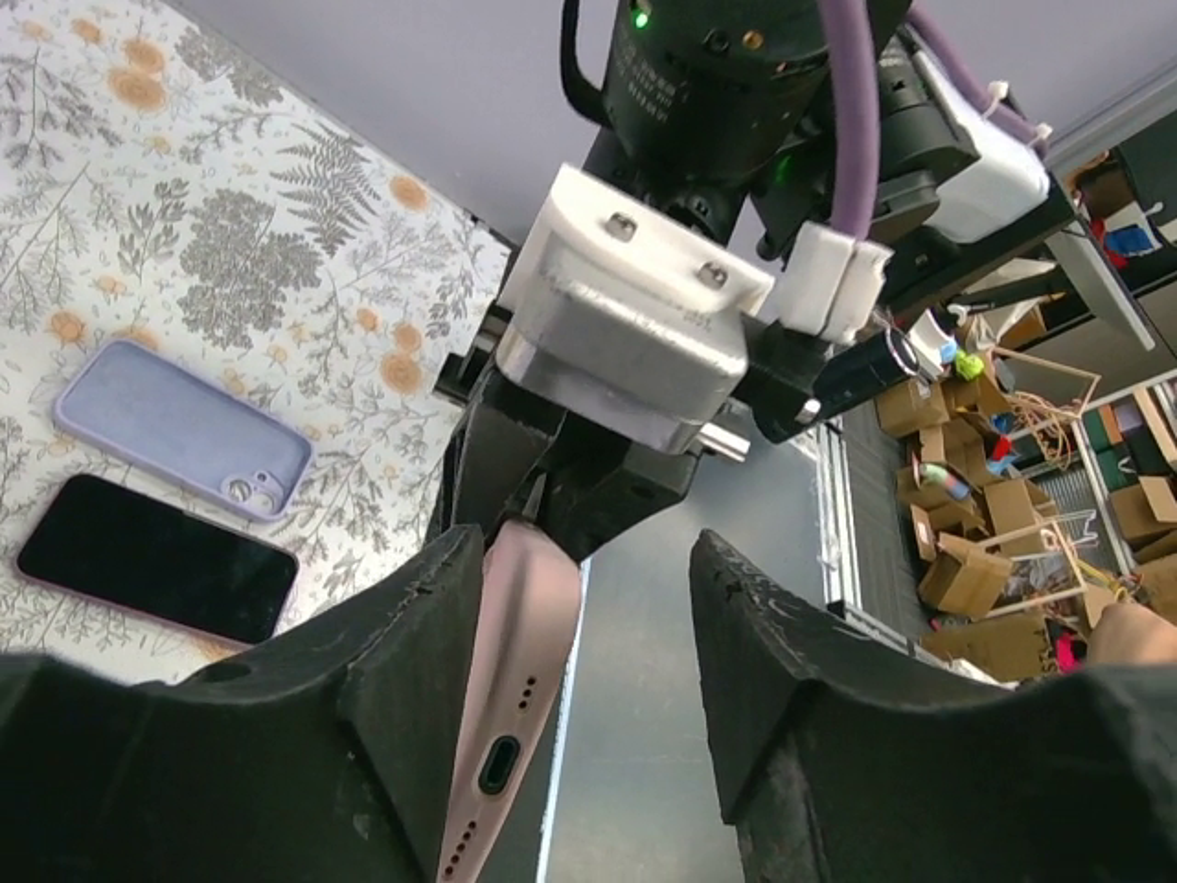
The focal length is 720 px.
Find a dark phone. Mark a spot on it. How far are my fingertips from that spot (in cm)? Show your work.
Where the fingertips would meet: pixel (581, 541), depth: about 14.9 cm
Dark phone: pixel (113, 543), depth: about 42.5 cm
Ahead = object depth - fingertip depth = 42.5 - 14.9 = 27.6 cm
Right of the fingertips: about -28.4 cm
Down from the fingertips: about 3.8 cm
Total distance = sqrt(ahead^2 + right^2 + down^2) = sqrt(27.6^2 + (-28.4)^2 + 3.8^2) = 39.8 cm
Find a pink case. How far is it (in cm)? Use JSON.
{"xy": [528, 615], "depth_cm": 13.6}
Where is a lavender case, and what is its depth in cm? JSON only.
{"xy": [133, 403], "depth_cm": 46.9}
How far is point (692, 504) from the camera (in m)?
0.813
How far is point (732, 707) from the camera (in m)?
0.102
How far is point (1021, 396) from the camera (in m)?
3.660
